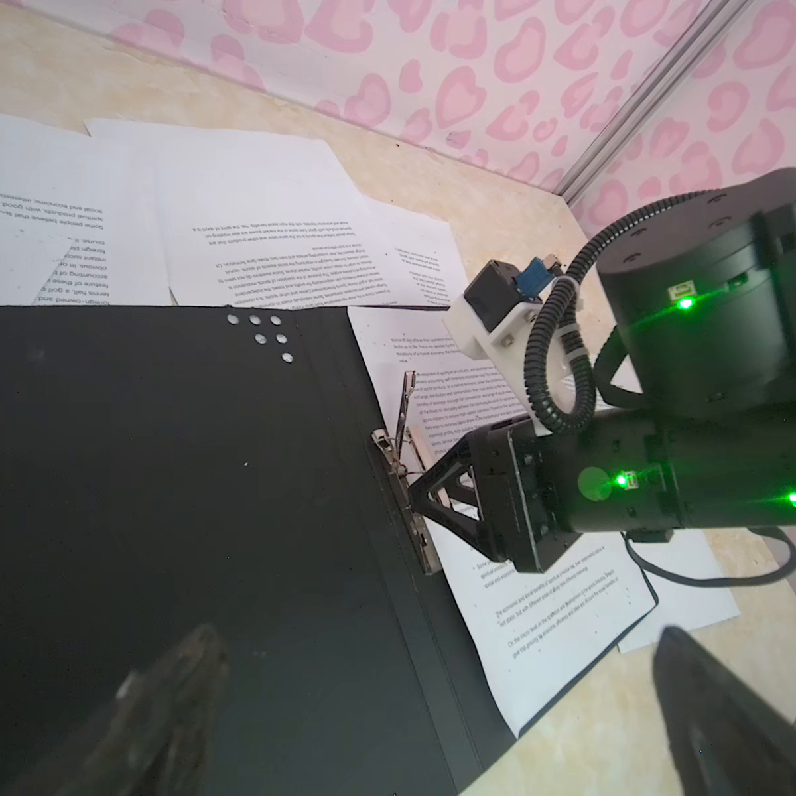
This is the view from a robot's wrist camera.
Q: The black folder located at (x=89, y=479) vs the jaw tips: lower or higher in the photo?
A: higher
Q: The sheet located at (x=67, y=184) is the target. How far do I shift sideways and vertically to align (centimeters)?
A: left by 23.4, up by 7.4
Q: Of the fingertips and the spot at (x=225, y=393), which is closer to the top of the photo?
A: the spot at (x=225, y=393)
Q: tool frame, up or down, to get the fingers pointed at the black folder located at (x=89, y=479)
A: down
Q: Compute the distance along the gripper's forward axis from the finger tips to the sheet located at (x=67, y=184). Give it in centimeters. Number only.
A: 26.0
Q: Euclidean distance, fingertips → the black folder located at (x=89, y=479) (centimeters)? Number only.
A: 21.0
